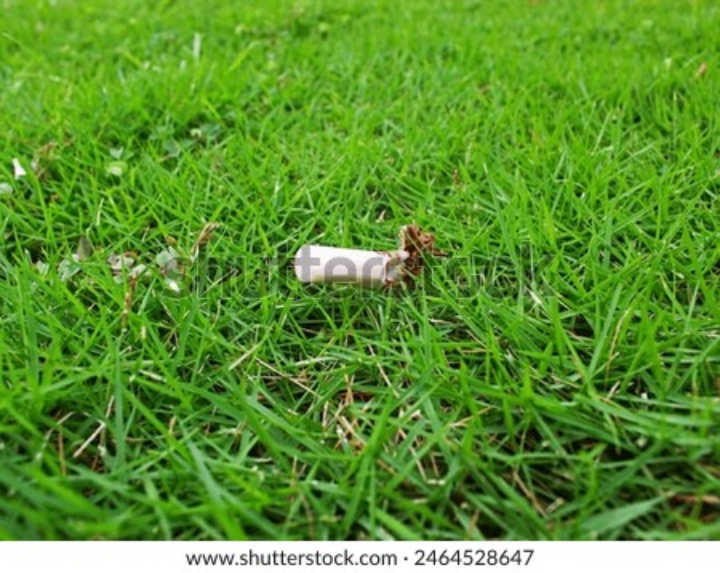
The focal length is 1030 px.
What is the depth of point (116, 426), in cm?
20.2
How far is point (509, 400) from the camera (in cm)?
20.2
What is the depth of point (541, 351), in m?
0.215
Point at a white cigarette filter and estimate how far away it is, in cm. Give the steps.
Pixel: (348, 266)
Edges: (295, 263), (402, 266)
Apparent size = sqrt((402 - 295)^2 + (266 - 263)^2) = 107 px
True size ≈ 2.4 cm
Distance from the camera = focal length * true size / apparent size = 1030 * 2.4 / 107 = 23.1 cm
